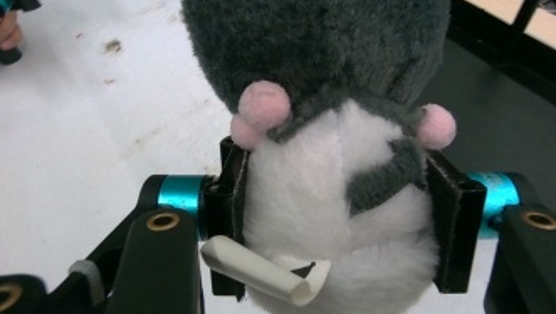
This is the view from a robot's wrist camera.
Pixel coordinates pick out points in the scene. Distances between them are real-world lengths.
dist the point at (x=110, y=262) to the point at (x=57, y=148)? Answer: About 31cm.
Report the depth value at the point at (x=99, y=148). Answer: About 32cm.
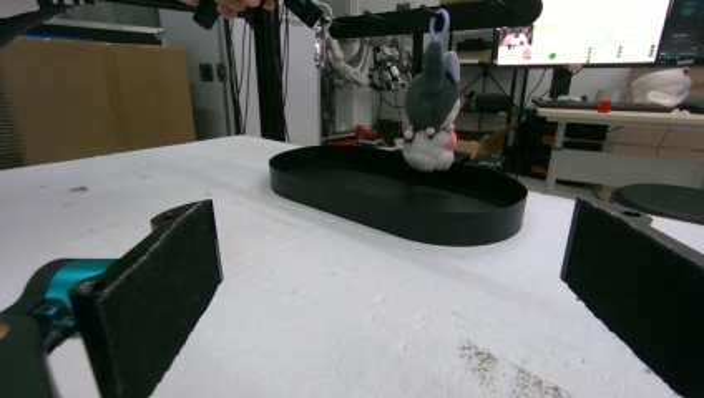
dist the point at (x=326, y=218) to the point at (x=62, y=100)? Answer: About 182cm.
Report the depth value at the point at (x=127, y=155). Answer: About 59cm.
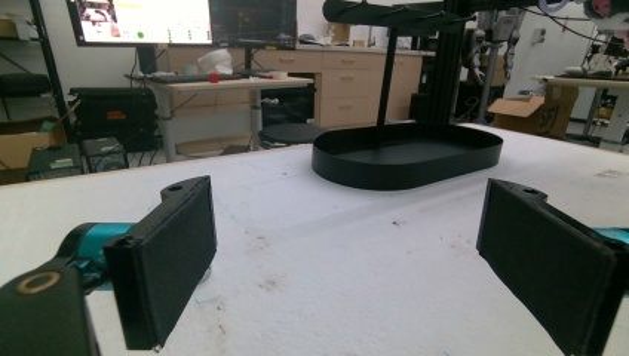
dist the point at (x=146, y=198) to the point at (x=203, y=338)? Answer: About 19cm.
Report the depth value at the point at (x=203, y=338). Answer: About 16cm.
